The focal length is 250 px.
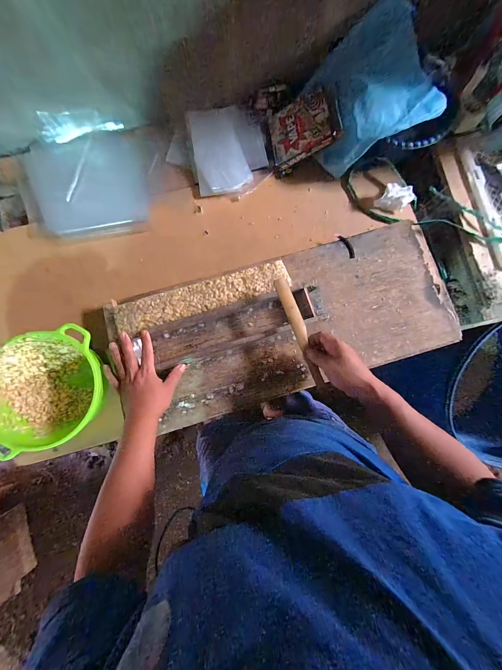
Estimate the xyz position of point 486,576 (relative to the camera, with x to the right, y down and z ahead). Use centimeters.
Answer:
(16.0, 16.3, 17.0)

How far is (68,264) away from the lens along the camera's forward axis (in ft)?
1.93

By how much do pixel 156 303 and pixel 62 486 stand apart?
1.53 metres

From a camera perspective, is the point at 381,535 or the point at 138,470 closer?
the point at 381,535

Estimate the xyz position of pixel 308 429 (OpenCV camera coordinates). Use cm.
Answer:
(9.2, 15.0, 40.0)

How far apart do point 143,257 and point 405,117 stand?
2.086 feet

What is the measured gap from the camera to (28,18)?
1.387 ft

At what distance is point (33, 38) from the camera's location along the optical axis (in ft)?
1.47

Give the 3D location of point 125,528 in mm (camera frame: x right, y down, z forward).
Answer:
(-176, 271, 351)

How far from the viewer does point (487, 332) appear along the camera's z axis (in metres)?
0.73

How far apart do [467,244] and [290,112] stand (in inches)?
20.85

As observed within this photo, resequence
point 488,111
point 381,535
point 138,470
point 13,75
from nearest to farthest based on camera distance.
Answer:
1. point 381,535
2. point 138,470
3. point 13,75
4. point 488,111

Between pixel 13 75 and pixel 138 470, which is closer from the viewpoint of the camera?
pixel 138 470

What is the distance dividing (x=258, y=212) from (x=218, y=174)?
0.433 ft

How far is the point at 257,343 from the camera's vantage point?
54.9 centimetres

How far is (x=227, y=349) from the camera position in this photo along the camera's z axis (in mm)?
545

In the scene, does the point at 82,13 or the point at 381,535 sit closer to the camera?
the point at 381,535

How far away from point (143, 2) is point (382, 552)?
2.747 ft

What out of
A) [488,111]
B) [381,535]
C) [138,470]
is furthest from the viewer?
[488,111]

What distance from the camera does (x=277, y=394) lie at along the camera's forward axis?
0.54 metres

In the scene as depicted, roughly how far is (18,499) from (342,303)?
1786mm

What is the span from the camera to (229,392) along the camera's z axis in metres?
0.54

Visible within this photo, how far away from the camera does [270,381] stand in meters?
0.54
